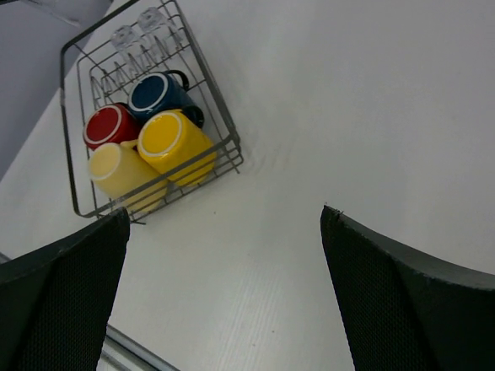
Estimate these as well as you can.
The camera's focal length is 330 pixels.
Question: If your eyes travel down the frame, which of the pale yellow mug located at x=117, y=170 or the dark blue mug located at x=157, y=93 is the final one they meet?
Answer: the pale yellow mug

Question: If a tool sits on the left side of the dark blue mug located at x=157, y=93 in the camera's view and pushes it sideways, will the dark blue mug located at x=157, y=93 move away from the gripper?
Answer: no

